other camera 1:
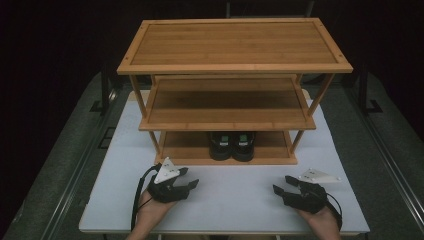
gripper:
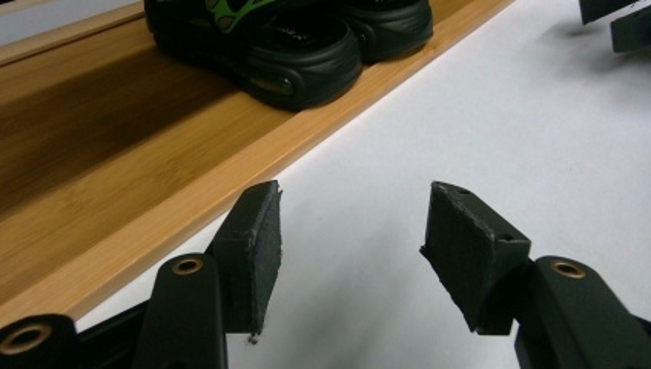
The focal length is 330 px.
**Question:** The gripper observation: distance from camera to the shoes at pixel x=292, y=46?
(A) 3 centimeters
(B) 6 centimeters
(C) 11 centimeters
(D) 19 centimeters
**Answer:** D

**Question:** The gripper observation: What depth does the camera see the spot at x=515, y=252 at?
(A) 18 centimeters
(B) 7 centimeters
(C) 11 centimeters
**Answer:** B

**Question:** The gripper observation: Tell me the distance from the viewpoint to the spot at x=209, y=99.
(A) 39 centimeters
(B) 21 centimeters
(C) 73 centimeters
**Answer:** B

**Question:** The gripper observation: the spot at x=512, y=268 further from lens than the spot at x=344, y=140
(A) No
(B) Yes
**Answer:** A

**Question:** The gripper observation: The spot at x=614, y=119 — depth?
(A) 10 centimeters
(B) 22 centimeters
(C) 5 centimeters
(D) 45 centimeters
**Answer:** B

